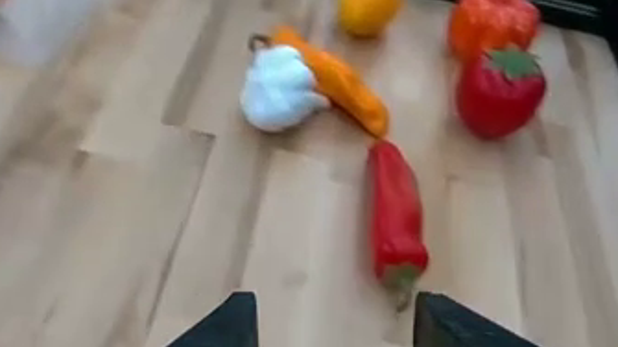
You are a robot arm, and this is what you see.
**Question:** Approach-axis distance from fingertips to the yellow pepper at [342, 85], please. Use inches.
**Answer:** about 14.6 inches

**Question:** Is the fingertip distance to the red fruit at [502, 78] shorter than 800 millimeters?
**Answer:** yep

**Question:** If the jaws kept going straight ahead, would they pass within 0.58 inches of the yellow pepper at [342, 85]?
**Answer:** nope

